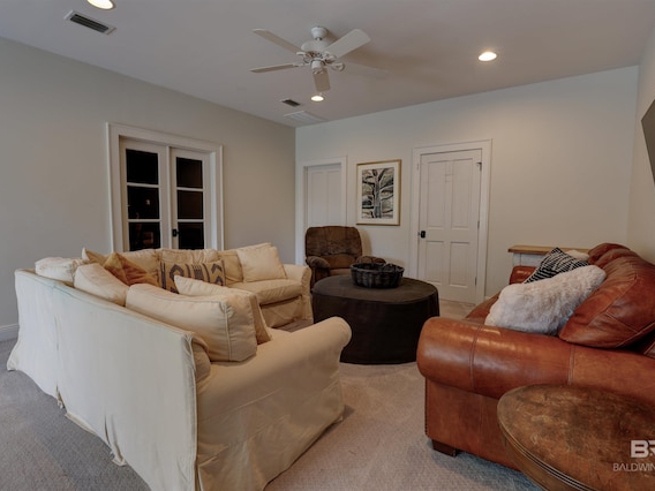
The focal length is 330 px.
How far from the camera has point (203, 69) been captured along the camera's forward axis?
3.50 m

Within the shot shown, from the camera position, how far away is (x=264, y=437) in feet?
4.60

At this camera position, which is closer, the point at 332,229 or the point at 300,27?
the point at 300,27

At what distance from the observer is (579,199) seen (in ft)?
11.6

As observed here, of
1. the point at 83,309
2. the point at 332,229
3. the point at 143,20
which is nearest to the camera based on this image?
the point at 83,309

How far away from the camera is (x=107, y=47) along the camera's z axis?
309cm

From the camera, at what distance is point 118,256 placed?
2141mm

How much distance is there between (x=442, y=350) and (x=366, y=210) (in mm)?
3833

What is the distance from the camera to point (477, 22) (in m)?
2.52

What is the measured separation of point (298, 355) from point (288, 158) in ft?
15.1

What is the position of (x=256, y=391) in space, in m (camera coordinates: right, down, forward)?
(-0.28, 0.59, 1.35)

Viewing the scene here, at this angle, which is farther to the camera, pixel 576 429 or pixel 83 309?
pixel 83 309

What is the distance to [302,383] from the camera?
157cm

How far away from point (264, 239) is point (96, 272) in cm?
351

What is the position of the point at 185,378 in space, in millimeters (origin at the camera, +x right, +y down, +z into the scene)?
(-488, 459, 1164)

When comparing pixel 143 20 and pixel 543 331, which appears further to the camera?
pixel 143 20

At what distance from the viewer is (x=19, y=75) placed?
10.00 ft

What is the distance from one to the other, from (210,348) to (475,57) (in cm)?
336

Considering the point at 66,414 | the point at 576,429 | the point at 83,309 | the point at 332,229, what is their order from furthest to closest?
the point at 332,229 > the point at 66,414 > the point at 83,309 > the point at 576,429

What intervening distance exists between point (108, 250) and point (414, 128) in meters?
4.01

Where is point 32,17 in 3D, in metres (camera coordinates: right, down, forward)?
(-2.26, -1.75, 2.65)

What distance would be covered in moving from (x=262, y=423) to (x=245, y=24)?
282 centimetres

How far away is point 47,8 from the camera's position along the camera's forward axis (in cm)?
253
